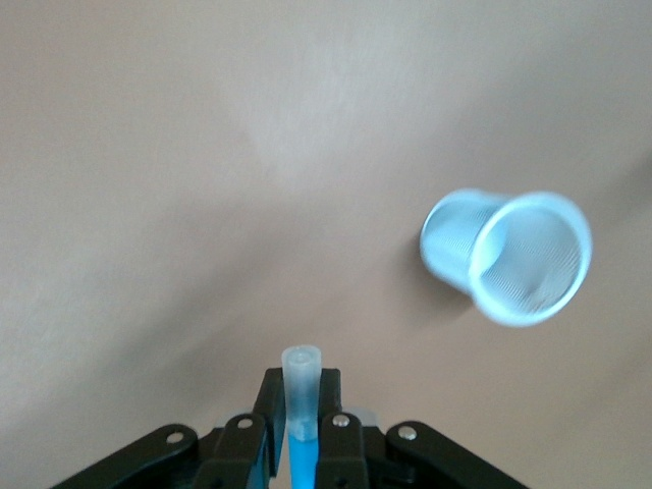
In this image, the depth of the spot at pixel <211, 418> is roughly 36.2cm.
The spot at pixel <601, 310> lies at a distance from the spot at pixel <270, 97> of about 38.3cm.
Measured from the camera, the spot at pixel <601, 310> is 39.8cm away.
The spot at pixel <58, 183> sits 30.9cm from the camera.
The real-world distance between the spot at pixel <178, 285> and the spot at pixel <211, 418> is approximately 12.9cm.
